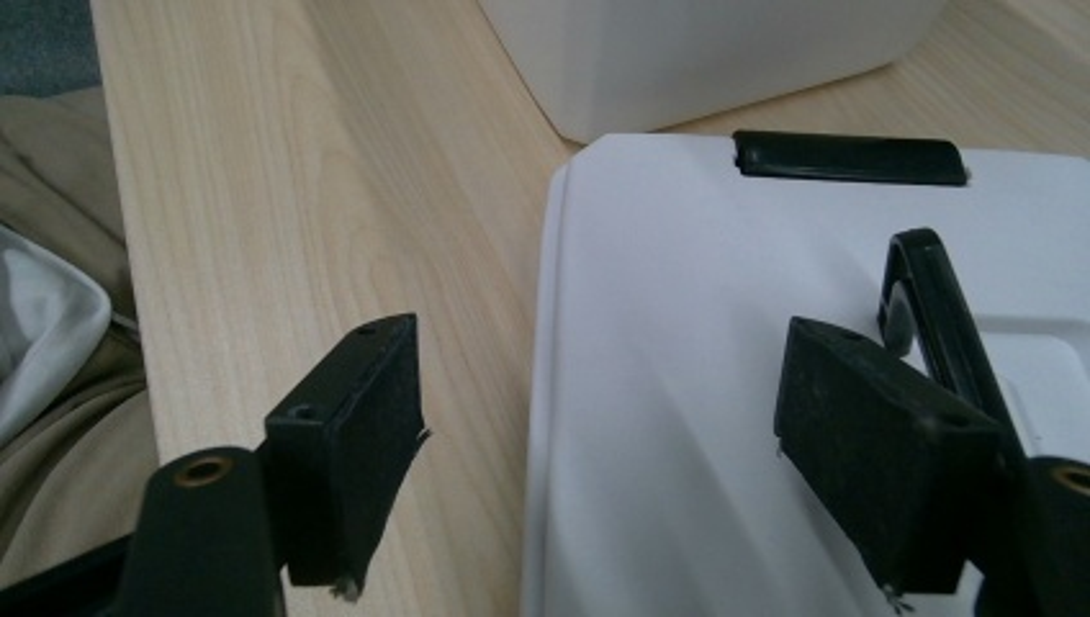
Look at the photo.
Need depth of the bin from the camera.
Answer:
18cm
So how long's the black latch?
Answer:
7cm
I want to know how far the black latch located at column 849, row 158 is from the bin located at column 718, row 50.
Answer:
5cm
